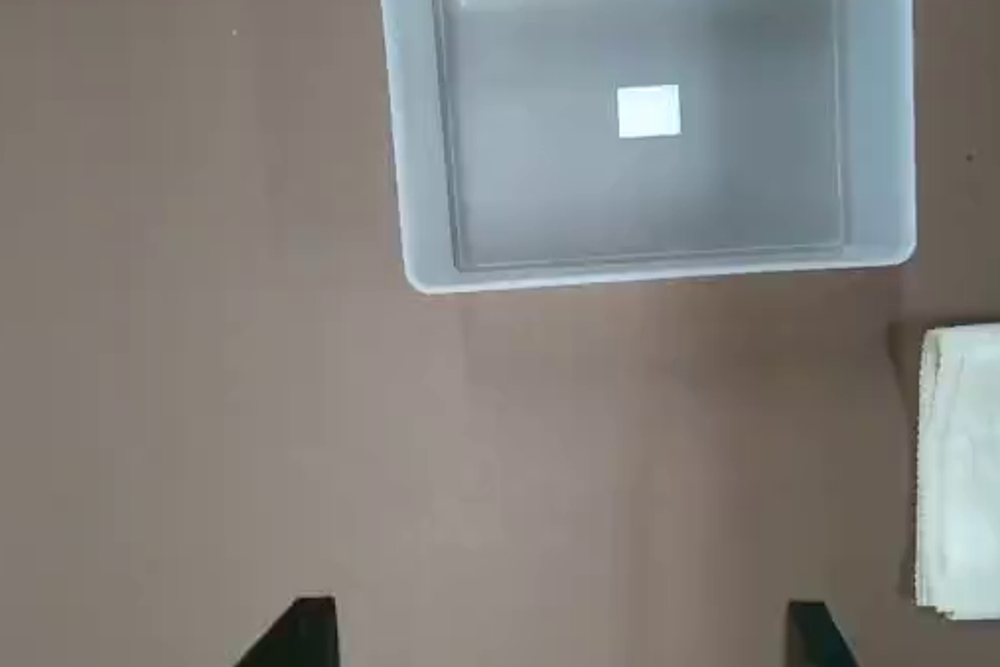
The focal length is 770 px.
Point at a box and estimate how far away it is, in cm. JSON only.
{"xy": [643, 87], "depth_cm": 56.3}
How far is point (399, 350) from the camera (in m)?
0.586
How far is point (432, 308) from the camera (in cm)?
58.2
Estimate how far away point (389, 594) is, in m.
0.611
